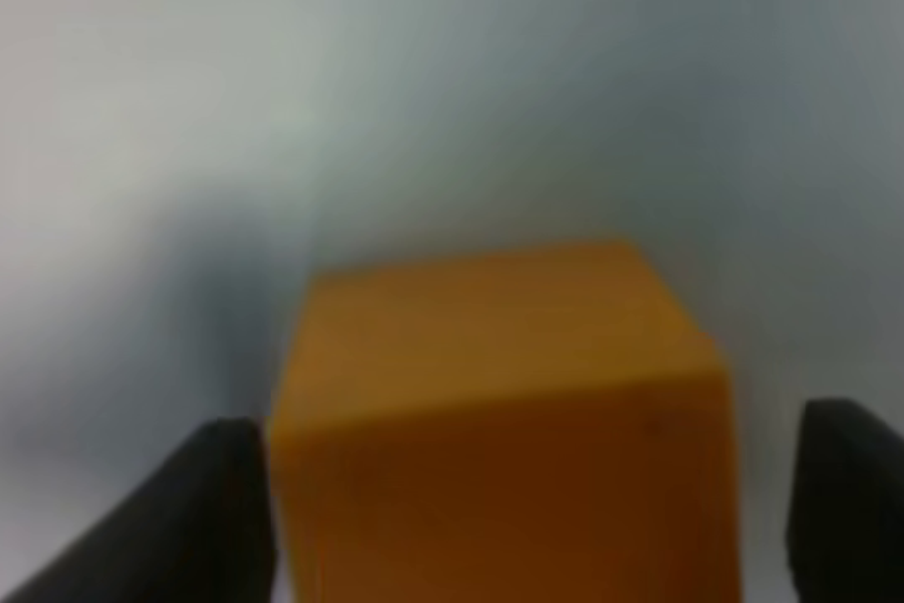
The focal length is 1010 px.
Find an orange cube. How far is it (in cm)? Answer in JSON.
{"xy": [502, 418], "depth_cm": 9.1}
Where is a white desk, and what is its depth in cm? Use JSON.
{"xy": [652, 37], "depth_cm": 12.5}
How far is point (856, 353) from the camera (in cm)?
13.5
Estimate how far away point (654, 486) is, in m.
0.094
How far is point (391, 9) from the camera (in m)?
0.121
